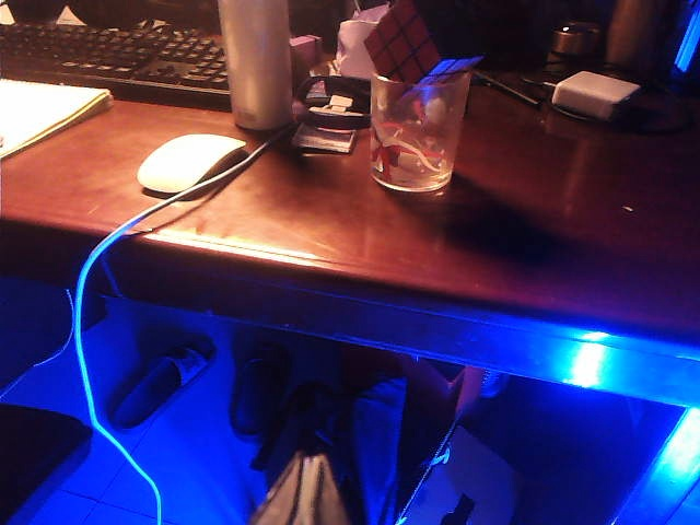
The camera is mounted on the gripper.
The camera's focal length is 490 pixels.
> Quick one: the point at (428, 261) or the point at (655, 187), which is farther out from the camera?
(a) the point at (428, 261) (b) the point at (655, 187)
b
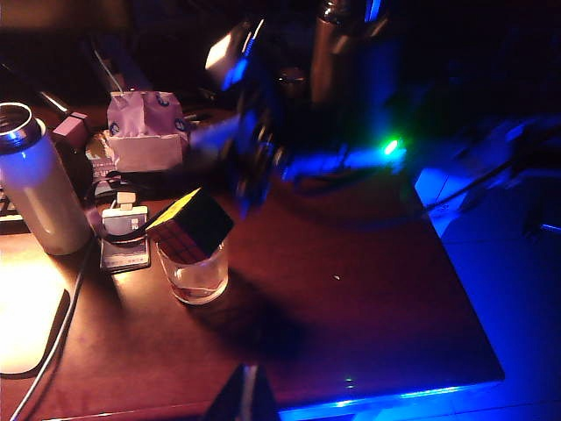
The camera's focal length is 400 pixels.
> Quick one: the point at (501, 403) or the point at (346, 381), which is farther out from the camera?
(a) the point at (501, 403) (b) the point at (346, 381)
a
